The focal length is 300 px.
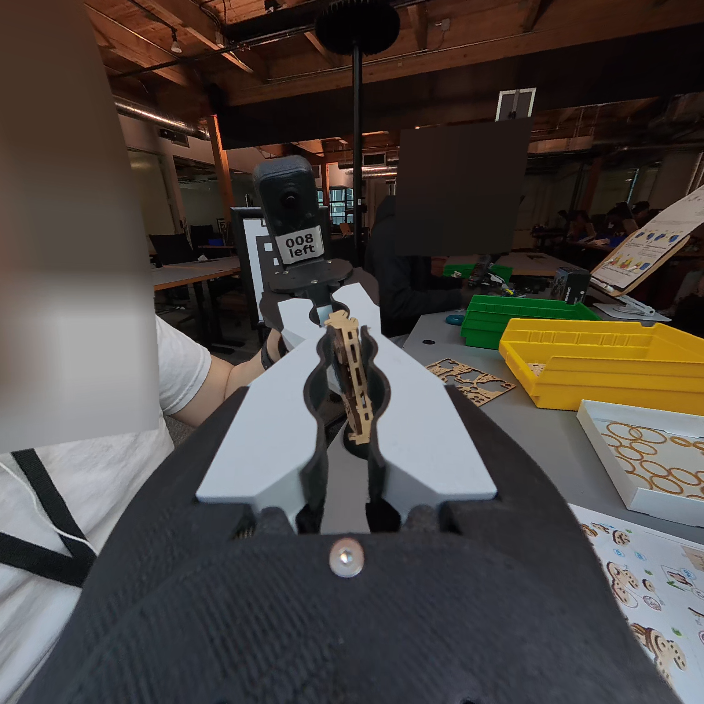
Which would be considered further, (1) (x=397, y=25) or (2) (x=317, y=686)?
(1) (x=397, y=25)

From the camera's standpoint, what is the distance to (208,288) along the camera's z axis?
8.723 ft

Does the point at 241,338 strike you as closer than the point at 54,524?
No

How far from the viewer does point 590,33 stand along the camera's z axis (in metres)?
3.390

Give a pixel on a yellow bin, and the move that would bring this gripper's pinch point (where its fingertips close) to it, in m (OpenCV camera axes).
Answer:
(594,365), offset (0.370, 0.034, 0.296)

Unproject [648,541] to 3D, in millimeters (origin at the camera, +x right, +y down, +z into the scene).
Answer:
(289, 185, 288)

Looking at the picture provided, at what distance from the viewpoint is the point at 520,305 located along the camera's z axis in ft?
2.888

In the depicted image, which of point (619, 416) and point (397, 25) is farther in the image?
point (397, 25)

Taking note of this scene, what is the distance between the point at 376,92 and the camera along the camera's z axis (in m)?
4.229

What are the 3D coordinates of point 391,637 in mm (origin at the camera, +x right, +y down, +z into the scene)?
(6, 40, 42)

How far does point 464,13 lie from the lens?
11.684 feet

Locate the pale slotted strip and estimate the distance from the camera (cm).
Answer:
[354,381], 15.2 cm

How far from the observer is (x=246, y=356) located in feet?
8.492

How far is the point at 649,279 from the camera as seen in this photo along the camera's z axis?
3.112 metres

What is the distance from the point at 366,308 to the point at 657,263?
1.165 meters

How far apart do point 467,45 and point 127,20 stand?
407.1 cm

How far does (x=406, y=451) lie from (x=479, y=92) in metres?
5.512

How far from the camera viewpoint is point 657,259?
0.895m

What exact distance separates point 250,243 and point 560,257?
5669mm
